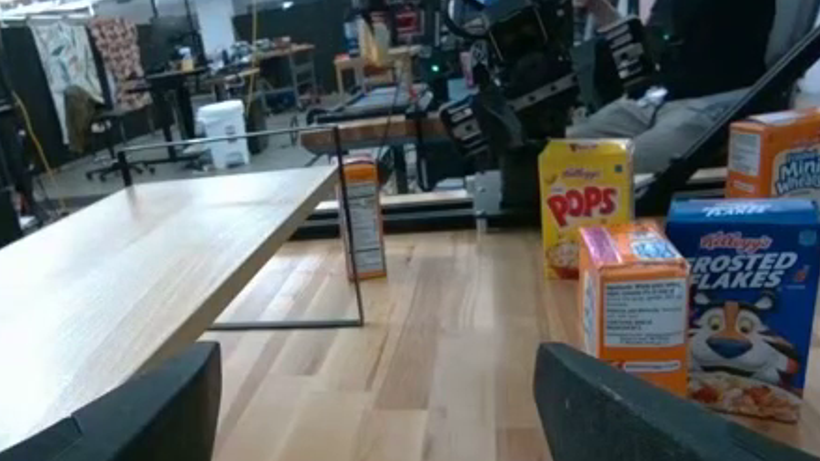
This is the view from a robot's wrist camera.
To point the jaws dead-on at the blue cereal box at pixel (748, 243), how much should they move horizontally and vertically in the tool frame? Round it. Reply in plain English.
The sideways and vertical offset from the gripper's axis to the blue cereal box at pixel (748, 243) is 0.21 meters to the right and 0.04 meters down.
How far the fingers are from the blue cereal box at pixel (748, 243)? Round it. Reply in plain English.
The Euclidean distance from the gripper fingertips to the blue cereal box at pixel (748, 243) is 0.30 meters.
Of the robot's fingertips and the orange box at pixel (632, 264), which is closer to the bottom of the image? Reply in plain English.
The robot's fingertips are nearer the bottom of the image than the orange box at pixel (632, 264).
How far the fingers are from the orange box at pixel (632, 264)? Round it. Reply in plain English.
The Euclidean distance from the gripper fingertips to the orange box at pixel (632, 264) is 0.23 meters.
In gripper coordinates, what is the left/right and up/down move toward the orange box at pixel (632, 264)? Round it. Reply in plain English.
To line the gripper up with the orange box at pixel (632, 264) in its own frame, it should move 0.14 meters to the right and 0.04 meters down.
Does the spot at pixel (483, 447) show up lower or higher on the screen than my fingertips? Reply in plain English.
In the frame, the spot at pixel (483, 447) appears lower than the fingertips.
